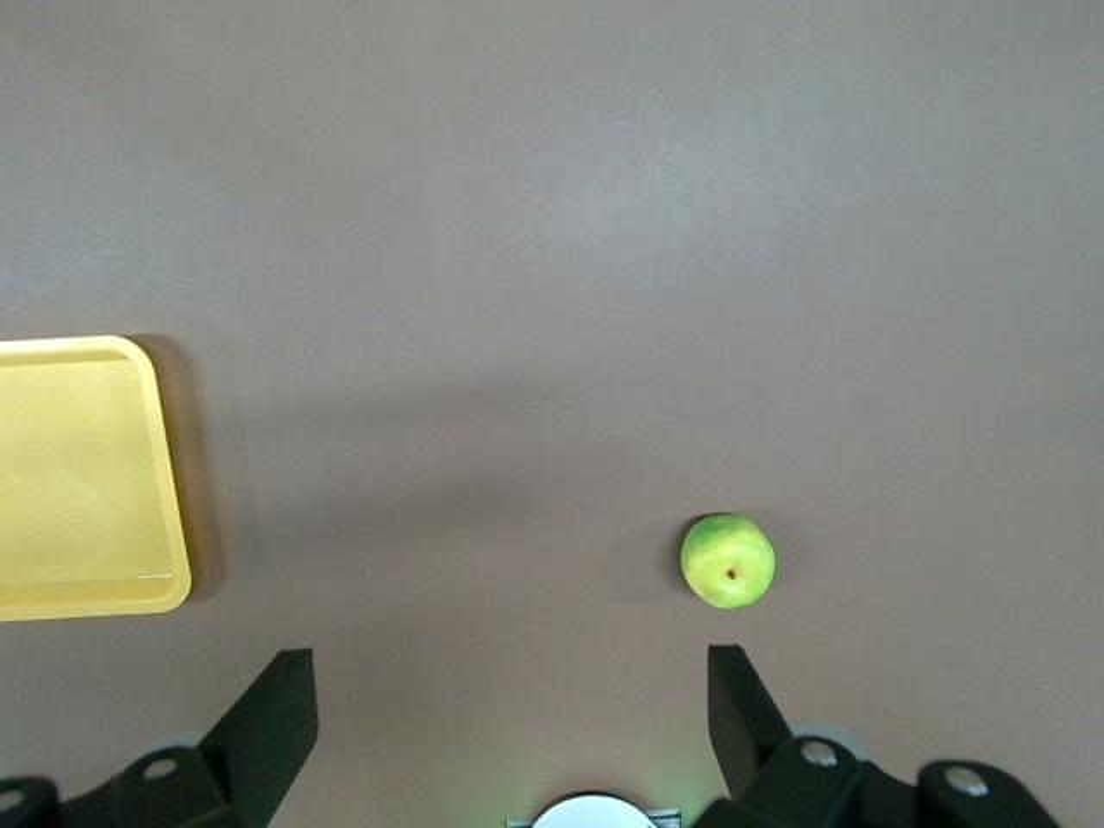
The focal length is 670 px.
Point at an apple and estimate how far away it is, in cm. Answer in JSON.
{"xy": [727, 551], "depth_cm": 57.9}
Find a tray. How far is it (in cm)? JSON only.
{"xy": [90, 509], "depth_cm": 63.6}
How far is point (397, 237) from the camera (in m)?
0.59
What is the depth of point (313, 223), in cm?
58.6
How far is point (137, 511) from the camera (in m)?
0.64
